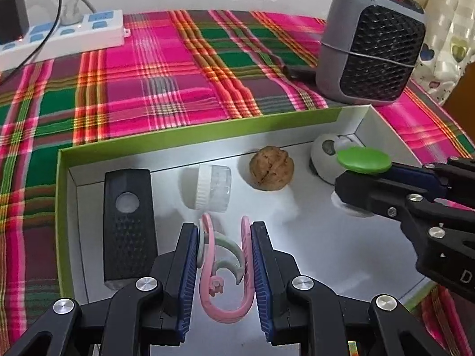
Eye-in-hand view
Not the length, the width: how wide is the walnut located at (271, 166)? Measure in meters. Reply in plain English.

The walnut located at (271, 166) is roughly 0.028 meters across.

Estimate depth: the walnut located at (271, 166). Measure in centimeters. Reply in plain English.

The camera is separated from the walnut located at (271, 166) by 16.8 centimeters.

